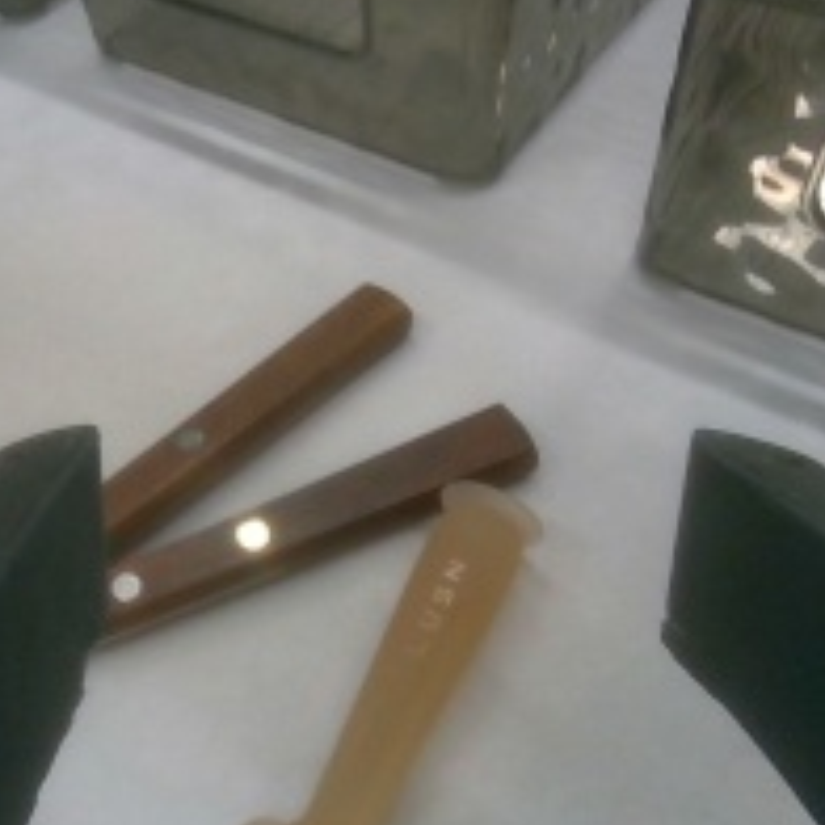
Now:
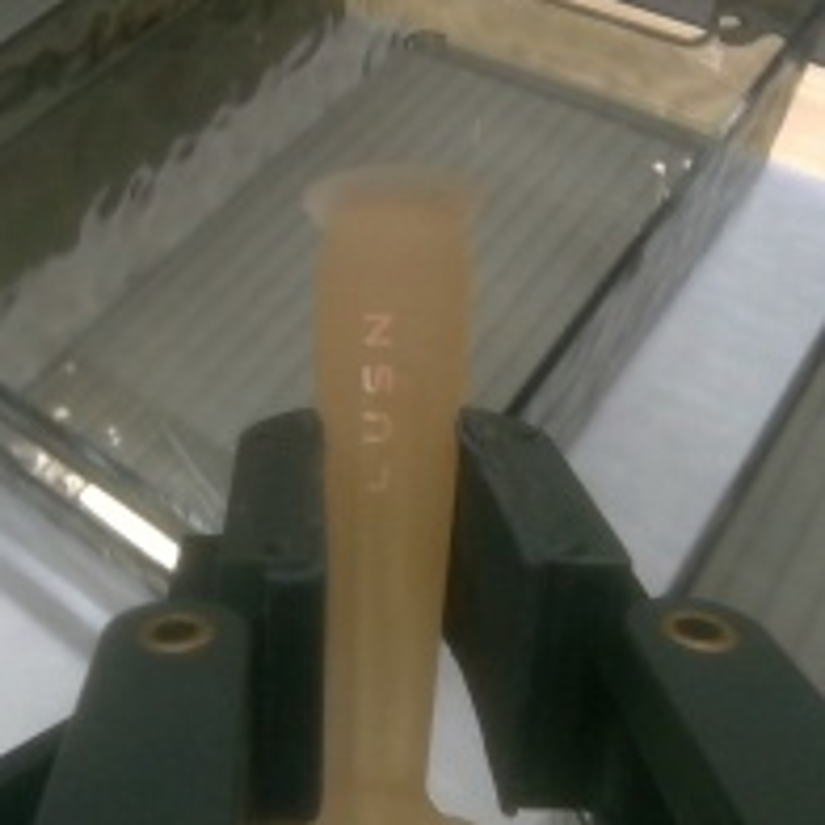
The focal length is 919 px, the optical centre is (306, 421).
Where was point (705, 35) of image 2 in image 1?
out of view
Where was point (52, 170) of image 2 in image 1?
out of view
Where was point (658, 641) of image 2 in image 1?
on the gripper
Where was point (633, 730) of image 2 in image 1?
on the gripper
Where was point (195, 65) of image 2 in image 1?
out of view
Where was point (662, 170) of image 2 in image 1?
out of view
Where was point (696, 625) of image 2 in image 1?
on the gripper
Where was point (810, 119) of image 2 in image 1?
out of view
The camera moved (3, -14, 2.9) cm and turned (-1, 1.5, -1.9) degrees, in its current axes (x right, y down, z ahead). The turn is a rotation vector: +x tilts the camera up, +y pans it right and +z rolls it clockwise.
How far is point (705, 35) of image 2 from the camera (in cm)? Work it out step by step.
In image 1: out of view, so can't triangulate
Estimated depth ≈ 31.1 cm
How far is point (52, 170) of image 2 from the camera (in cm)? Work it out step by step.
In image 1: out of view, so can't triangulate
Estimated depth ≈ 25.5 cm
